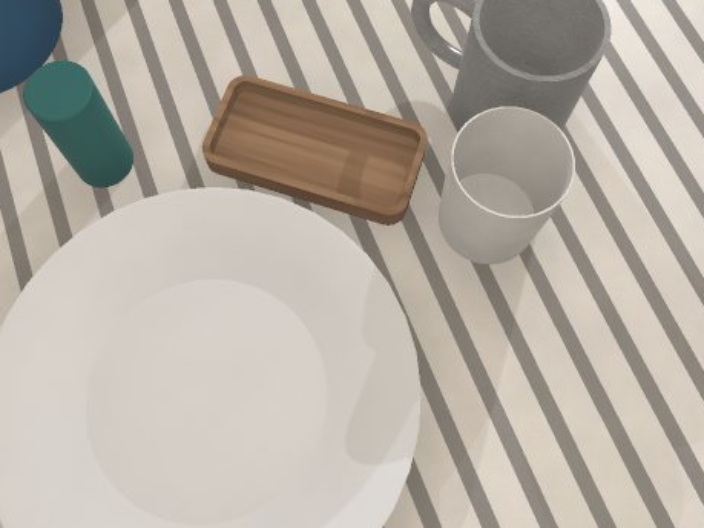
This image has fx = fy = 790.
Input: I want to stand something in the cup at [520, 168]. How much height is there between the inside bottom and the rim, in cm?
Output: 7.0
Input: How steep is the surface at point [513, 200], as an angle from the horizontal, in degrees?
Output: 0
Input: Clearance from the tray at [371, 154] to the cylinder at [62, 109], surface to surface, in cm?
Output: 4.1
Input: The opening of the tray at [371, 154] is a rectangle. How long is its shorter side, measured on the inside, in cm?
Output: 4.9
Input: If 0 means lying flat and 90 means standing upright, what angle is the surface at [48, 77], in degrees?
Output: 0
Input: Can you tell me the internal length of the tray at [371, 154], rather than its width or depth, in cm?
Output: 10.9
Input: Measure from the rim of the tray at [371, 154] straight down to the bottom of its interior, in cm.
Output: 1.1
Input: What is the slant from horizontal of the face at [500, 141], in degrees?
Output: 88
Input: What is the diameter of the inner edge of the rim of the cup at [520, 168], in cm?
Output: 5.4
